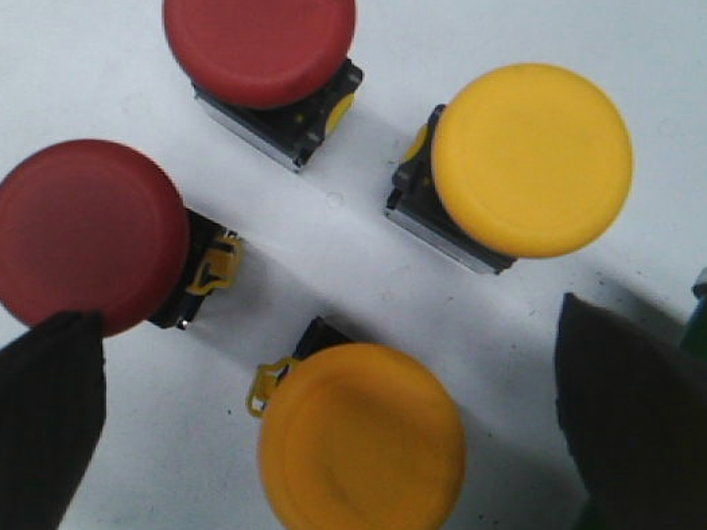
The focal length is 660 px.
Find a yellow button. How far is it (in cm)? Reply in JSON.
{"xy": [531, 152], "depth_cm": 12.7}
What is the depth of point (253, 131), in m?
0.17
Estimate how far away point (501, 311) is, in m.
0.20
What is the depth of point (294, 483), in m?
0.12
